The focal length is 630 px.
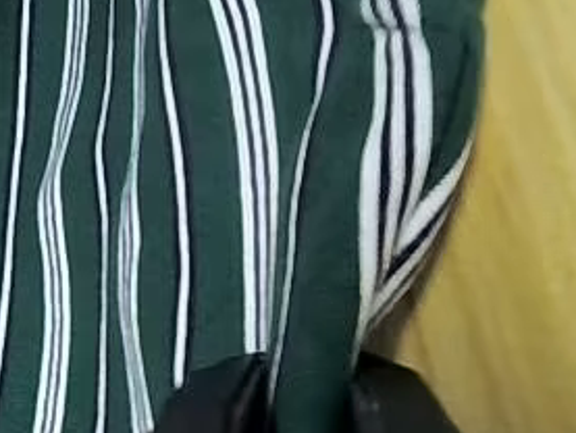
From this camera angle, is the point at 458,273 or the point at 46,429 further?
the point at 46,429

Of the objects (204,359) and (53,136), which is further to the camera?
(53,136)

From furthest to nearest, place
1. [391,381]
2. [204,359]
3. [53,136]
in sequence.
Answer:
1. [53,136]
2. [204,359]
3. [391,381]

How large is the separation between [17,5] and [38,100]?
1.39 inches

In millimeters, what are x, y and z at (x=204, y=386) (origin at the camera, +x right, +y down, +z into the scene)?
(-10, 21, 76)

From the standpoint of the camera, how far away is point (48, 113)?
178 millimetres

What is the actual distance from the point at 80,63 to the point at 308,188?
109 millimetres

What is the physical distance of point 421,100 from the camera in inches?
3.61

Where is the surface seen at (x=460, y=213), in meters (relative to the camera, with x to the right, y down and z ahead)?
(0.026, 0.000, 0.095)

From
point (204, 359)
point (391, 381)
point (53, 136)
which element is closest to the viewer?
point (391, 381)

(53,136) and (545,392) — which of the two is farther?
(53,136)

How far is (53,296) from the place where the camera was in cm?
14.9

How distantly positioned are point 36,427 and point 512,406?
4.14 inches

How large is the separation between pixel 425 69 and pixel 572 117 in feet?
0.072

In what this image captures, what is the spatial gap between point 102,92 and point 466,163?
4.11 inches

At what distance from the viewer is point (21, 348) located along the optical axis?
0.488 ft

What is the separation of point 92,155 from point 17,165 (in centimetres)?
3.1

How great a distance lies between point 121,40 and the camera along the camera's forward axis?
16.7 cm

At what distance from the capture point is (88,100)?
6.63 inches

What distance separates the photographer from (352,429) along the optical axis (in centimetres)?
6.9

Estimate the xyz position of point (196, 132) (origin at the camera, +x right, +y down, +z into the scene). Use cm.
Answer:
(-1.8, -1.6, 12.3)

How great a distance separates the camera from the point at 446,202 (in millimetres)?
93

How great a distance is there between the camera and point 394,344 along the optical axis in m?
0.095
